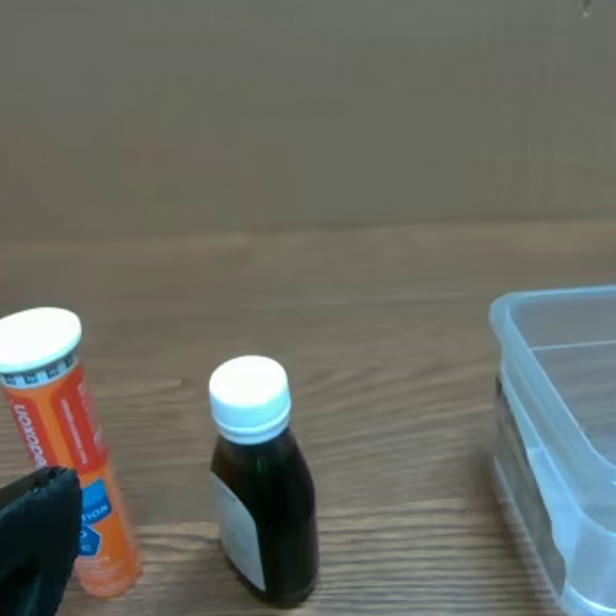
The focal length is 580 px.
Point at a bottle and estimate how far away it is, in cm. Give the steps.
Location: (258, 467)
Opposite edges: (215, 489), (310, 474)
Size in the image = sqrt((310 - 215)**2 + (489 - 474)**2) = 96 px
Actual size ~ 3.9 cm
Distance from the camera = focal length * actual size / size in the image = 580 * 3.9 / 96 = 23.6 cm
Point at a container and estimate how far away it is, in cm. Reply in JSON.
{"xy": [25, 348], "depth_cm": 19.5}
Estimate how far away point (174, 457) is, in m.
0.332
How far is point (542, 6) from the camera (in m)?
0.534
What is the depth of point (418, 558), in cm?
27.5
